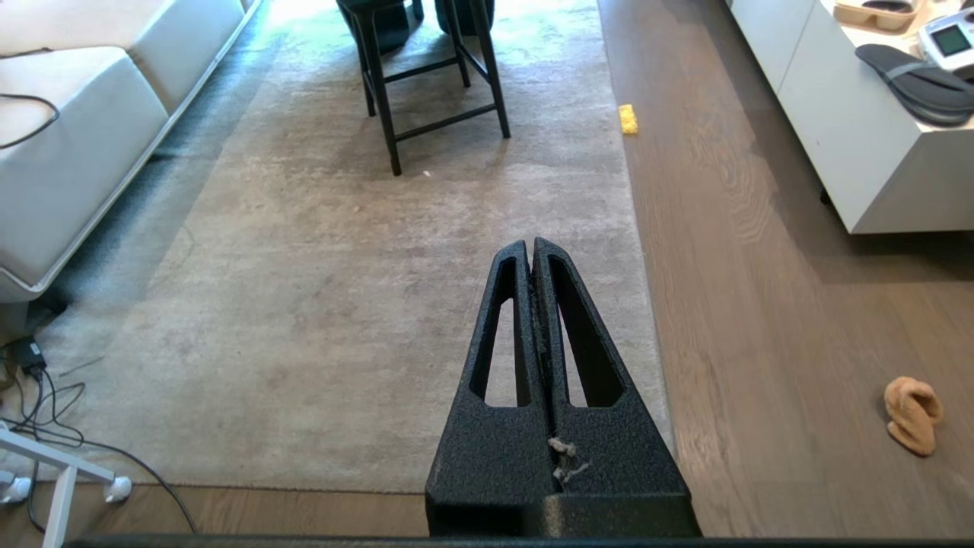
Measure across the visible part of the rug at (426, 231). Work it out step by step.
Actual span ≈ 170.4 cm
Opposite edges: (67, 293), (631, 197)
Span in the image = sqrt((631 - 67)^2 + (293 - 197)^2) = 572 px
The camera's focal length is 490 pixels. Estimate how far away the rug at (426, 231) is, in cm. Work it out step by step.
Depth = focal length * actual span / span in the image = 490 * 170.4 / 572 = 146.0 cm
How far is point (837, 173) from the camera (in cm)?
122.4
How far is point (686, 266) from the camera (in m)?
1.309
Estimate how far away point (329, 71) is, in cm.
208.7
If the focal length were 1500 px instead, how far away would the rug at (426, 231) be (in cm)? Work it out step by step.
Depth = focal length * actual span / span in the image = 1500 * 170.4 / 572 = 446.9 cm
